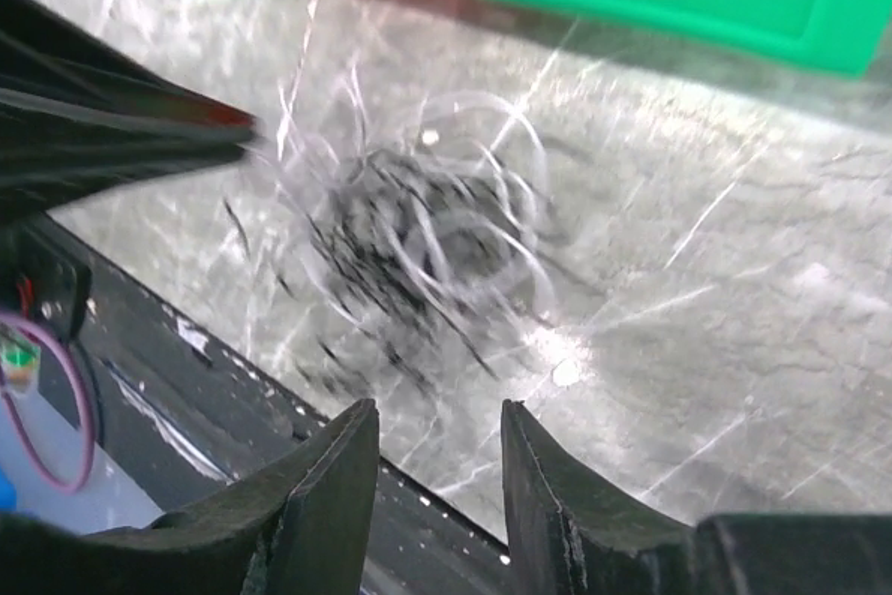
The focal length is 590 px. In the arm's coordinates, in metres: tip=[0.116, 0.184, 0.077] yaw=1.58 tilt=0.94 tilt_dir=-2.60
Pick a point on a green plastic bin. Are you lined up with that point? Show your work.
Green plastic bin: pixel (813, 24)
Spot straight below the gripper: (565, 371)
Error right in the image ≈ 0.074 m
Error up in the image ≈ 0.088 m
Image right, in the arm's axes = (cos(yaw), sin(yaw)) = (cos(1.58), sin(1.58)) = (-0.009, 1.000)
Image up, in the arm's axes = (-sin(yaw), cos(yaw)) = (-1.000, -0.009)
Move = error right * image right + error up * image up = 0.074 * (-0.009, 1.000) + 0.088 * (-1.000, -0.009) = (-0.089, 0.073) m
New position = tip + move = (0.116, 0.184) + (-0.089, 0.073) = (0.027, 0.257) m
Distance to move = sqrt((-0.089)^2 + 0.073^2) = 0.115 m
Lined up (within 0.02 m)? 0.115 >= 0.02, so no
